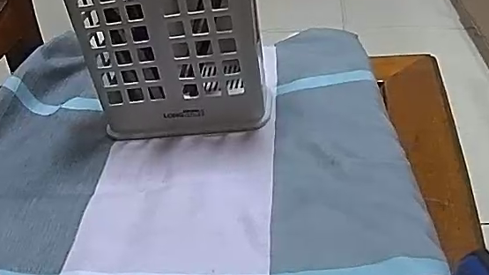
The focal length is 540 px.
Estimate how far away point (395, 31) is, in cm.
152.5
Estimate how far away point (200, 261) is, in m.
0.315
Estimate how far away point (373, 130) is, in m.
0.388
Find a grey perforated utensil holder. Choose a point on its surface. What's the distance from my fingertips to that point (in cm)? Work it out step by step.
Where the fingertips would meet: at (237, 254), depth ≈ 12.9 cm
Grey perforated utensil holder: at (162, 11), depth ≈ 38.3 cm
Ahead = object depth − fingertip depth = 38.3 − 12.9 = 25.4 cm
Right of the fingertips ≈ -5.1 cm
Down from the fingertips ≈ -10.3 cm
Total distance = √(ahead² + right² + down²) = √(25.4² + (-5.1)² + (-10.3)²) = 27.9 cm
